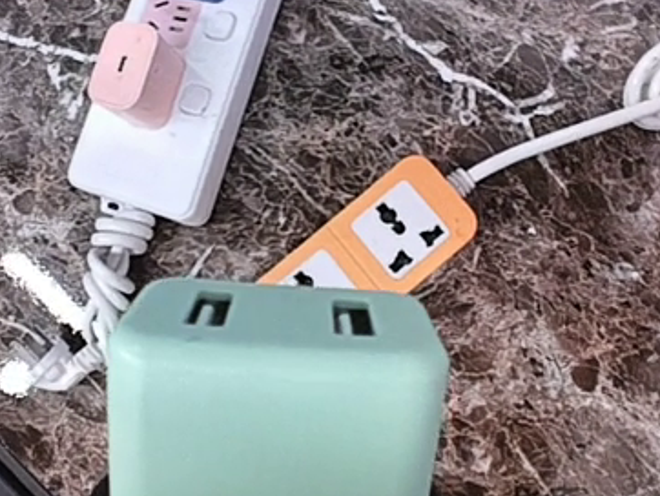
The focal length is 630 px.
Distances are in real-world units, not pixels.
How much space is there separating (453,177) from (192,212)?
12.9cm

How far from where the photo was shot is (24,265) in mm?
343

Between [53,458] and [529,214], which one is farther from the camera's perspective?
[53,458]

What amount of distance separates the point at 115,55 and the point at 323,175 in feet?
0.40

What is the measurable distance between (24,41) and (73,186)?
0.367ft

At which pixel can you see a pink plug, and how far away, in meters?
[137,73], 0.265 meters

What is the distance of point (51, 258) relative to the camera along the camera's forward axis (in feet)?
1.12

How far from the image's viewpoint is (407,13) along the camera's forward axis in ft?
1.07

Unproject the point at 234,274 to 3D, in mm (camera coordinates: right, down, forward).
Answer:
(-50, 14, 325)

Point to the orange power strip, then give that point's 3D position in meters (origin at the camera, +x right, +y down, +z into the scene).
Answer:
(389,228), at (0.027, -0.009, 0.286)

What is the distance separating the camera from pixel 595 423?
295mm

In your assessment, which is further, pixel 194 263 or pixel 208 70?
pixel 194 263

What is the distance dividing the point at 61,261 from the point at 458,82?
24.5 centimetres

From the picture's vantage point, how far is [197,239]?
330 mm

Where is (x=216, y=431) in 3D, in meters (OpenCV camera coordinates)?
(-0.013, 0.021, 0.070)

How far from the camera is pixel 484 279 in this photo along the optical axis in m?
0.31

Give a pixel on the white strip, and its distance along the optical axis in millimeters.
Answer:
[175,141], 304 millimeters

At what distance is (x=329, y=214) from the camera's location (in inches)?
12.67

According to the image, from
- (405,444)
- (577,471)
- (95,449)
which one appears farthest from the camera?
(95,449)

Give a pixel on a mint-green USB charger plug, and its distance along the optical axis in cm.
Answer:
(276, 444), 7.0 cm

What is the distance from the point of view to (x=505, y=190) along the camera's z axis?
12.23 inches
